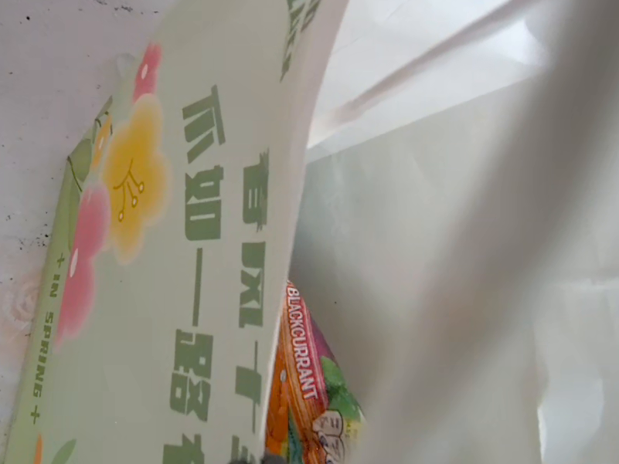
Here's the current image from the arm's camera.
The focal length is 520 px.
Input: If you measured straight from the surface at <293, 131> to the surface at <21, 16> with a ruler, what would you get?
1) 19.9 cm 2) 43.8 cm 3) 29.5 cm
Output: 3
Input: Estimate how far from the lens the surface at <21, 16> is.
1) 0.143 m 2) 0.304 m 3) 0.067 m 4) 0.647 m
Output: 2
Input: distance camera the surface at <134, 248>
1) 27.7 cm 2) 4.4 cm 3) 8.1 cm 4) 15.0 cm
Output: 4
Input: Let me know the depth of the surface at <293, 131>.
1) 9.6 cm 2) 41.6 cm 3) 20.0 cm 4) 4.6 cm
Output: 1
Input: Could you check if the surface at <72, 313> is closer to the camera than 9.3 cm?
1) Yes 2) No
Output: 2
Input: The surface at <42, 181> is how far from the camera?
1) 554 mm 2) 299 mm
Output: 2
